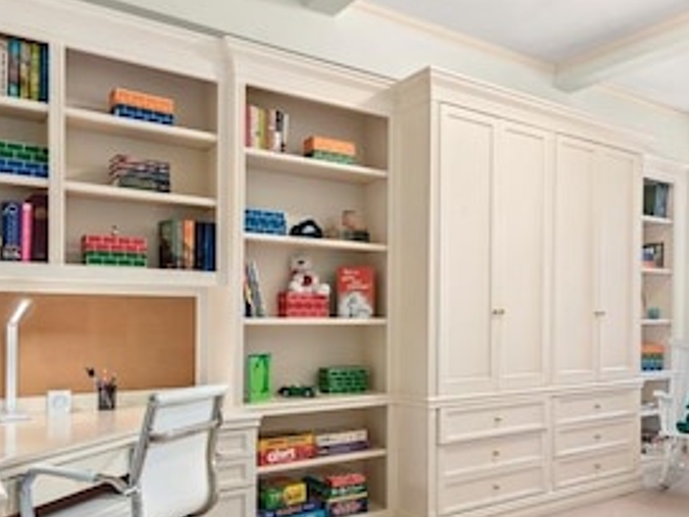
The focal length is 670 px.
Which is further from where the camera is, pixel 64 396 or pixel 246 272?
pixel 246 272

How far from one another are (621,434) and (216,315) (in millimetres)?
2685

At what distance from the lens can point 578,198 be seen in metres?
3.94

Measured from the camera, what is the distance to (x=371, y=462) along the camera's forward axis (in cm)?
351

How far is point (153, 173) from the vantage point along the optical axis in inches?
114

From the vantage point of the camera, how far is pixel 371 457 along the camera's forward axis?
11.2 ft

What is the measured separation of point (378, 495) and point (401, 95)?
210 centimetres

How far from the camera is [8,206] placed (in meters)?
2.59

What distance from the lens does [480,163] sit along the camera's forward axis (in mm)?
3522

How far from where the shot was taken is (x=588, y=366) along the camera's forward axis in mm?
3890

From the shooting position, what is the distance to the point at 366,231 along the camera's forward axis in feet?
12.0

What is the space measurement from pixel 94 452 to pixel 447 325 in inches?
70.9

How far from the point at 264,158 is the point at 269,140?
0.10 m

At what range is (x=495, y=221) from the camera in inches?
139

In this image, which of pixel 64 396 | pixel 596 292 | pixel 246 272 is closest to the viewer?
pixel 64 396

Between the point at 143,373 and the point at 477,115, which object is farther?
the point at 477,115

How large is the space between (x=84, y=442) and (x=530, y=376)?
2.40 meters

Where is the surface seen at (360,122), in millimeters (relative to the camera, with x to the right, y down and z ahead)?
(98, -735, 3785)

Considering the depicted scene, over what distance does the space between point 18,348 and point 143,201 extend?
0.79 m

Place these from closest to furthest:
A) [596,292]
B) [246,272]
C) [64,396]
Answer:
[64,396], [246,272], [596,292]

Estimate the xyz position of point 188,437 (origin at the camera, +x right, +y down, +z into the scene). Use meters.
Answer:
(-0.49, 0.57, 2.06)

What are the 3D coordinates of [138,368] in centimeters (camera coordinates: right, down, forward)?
(-92, 50, 298)

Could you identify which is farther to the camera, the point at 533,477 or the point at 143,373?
the point at 533,477
